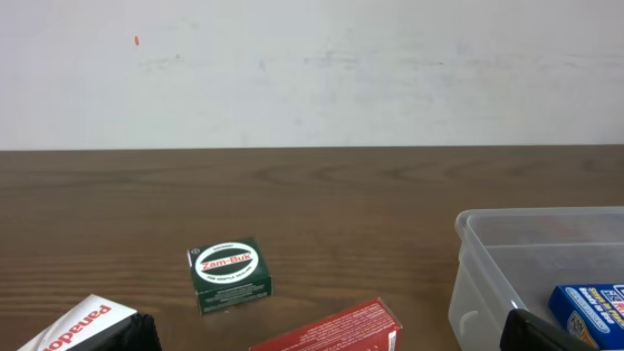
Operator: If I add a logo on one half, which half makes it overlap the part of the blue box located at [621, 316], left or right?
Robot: right
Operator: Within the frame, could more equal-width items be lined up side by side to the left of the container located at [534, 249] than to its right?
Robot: yes
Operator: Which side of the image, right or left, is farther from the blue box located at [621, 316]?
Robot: left
